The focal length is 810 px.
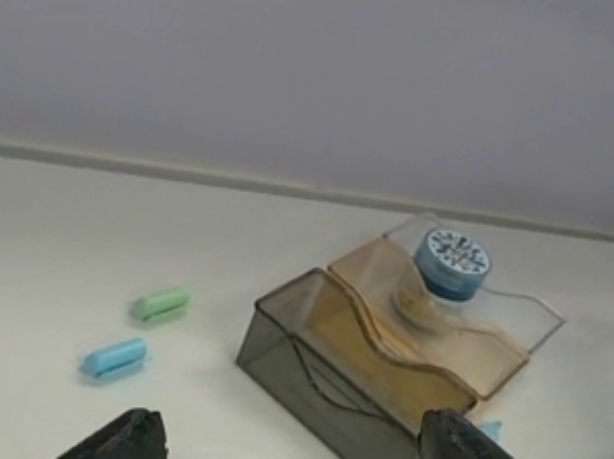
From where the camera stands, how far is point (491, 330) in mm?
643

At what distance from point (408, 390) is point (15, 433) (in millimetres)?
280

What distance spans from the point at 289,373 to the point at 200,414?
0.229 feet

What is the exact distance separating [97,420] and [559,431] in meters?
0.386

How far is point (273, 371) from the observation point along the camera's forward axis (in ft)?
1.907

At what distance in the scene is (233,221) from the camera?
737 mm

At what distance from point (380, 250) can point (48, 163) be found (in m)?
0.295

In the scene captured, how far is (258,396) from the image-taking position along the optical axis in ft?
1.914

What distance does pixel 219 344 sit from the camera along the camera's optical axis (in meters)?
0.611

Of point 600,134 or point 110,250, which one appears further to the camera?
point 600,134

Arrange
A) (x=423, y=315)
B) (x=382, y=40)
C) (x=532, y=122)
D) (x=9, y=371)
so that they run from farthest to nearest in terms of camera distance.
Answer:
(x=532, y=122) > (x=382, y=40) > (x=423, y=315) > (x=9, y=371)

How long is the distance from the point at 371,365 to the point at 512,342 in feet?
0.381

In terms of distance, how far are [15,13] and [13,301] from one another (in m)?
0.252

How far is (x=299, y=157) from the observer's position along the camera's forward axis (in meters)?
0.846

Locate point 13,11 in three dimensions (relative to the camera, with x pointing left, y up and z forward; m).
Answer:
(0.237, 0.174, 0.681)

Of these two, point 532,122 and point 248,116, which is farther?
point 532,122

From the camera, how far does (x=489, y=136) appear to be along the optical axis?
0.888 metres

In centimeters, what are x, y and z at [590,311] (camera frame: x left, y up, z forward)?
(-29.7, -8.7, 83.4)

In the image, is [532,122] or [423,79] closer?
[423,79]

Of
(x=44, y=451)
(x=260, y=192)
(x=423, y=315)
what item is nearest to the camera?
(x=44, y=451)

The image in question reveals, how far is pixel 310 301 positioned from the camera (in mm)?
625

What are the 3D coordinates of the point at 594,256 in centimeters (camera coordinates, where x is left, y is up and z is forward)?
(-33.4, -3.2, 93.4)

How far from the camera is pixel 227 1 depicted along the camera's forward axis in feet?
2.363
